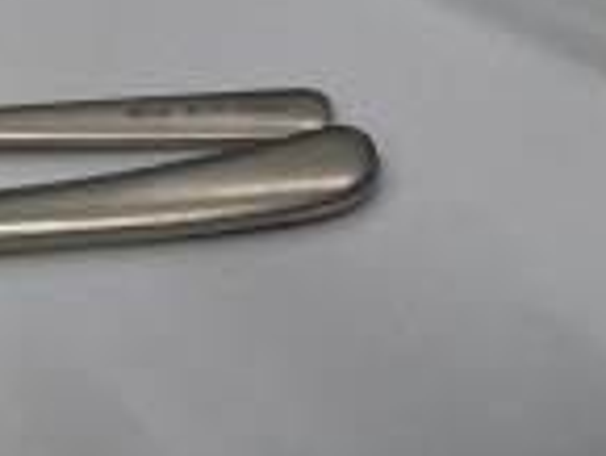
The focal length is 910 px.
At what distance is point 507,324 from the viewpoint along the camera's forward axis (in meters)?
0.143

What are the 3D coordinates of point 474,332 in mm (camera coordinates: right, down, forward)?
(26, 16, 142)

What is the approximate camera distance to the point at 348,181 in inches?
6.18

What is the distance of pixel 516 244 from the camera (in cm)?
15.3

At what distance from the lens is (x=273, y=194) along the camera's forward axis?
155mm

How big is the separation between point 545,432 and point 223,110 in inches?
3.19

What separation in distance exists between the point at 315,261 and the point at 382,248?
11 mm

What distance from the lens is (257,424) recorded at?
131 millimetres

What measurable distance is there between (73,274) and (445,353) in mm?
62

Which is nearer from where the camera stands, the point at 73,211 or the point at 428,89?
the point at 73,211

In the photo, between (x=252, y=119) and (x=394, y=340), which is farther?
(x=252, y=119)

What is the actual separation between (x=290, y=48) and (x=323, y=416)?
0.084 meters

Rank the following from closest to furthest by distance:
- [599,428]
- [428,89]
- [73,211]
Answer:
[599,428] < [73,211] < [428,89]

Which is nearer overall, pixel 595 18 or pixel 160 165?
pixel 160 165

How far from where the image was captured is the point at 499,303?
14.6cm

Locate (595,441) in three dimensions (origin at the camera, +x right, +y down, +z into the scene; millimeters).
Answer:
(40, 30, 131)

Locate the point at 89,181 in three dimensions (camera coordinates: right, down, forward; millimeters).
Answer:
(-38, -8, 158)

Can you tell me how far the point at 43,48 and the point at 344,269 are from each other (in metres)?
0.084

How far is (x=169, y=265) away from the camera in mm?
150

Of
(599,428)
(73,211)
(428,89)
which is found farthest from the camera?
(428,89)

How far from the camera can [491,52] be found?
184 mm

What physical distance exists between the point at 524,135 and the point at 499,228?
23 mm

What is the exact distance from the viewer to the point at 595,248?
153mm
